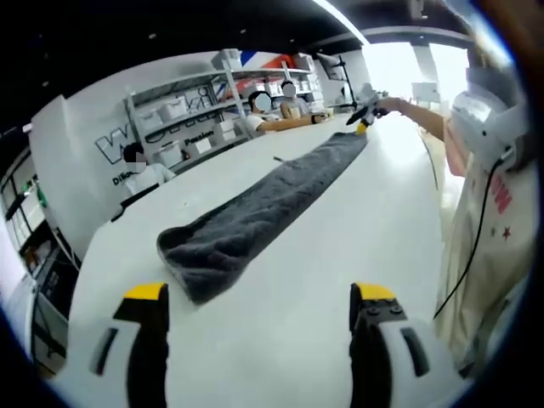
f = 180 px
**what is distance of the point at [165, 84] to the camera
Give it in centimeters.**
Approximately 161.4 centimeters

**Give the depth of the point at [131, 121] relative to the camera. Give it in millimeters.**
Approximately 1783 millimeters

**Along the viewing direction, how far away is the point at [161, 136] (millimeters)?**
Approximately 2139 millimeters

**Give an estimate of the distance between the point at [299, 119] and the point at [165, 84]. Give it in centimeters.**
Approximately 183.2 centimeters

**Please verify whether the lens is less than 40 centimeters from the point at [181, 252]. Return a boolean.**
True

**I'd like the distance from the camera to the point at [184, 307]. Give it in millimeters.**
Approximately 192 millimeters

